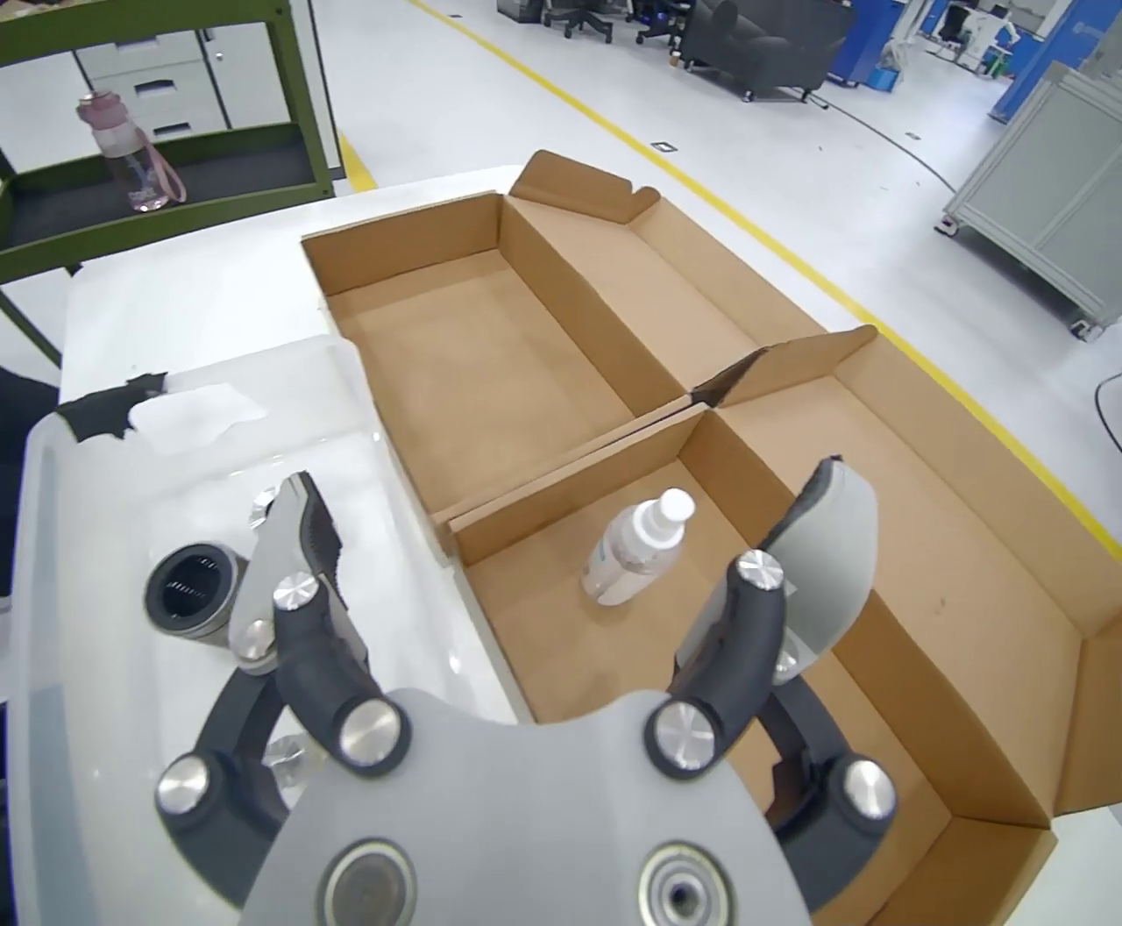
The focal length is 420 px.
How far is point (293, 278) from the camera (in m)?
0.448
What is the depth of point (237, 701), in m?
0.074
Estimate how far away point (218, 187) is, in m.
0.835
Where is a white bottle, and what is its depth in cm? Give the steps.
Pixel: (635, 548)
Edges: (616, 517), (662, 574)
Span in pixels = √((662 − 616)² + (574 − 517)²) = 73 px
Physical span ≈ 4.0 cm
Distance from the camera = focal length × physical span / span in pixels = 420 × 4.0 / 73 = 23.0 cm
